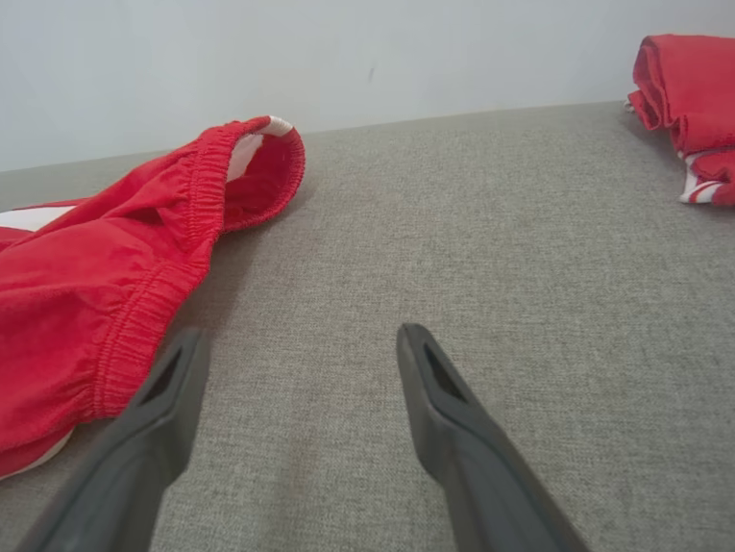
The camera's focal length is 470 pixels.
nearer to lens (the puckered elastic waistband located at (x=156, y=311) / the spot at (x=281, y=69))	the puckered elastic waistband located at (x=156, y=311)
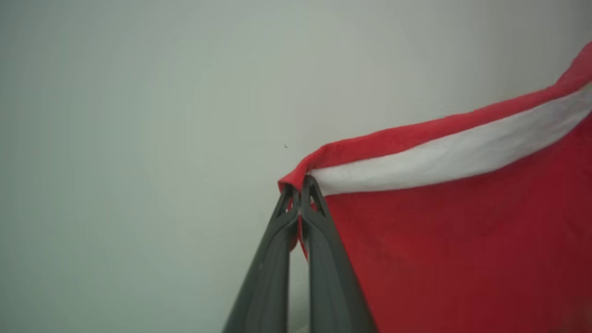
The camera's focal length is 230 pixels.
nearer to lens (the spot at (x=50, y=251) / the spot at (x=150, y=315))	the spot at (x=50, y=251)
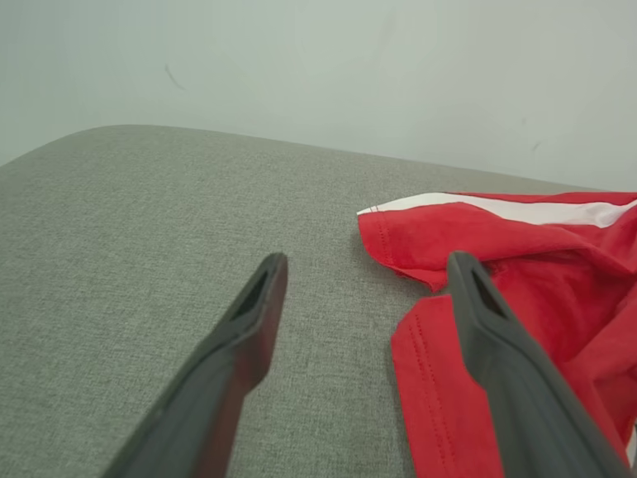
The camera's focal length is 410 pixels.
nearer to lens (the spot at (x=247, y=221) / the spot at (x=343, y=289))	the spot at (x=343, y=289)
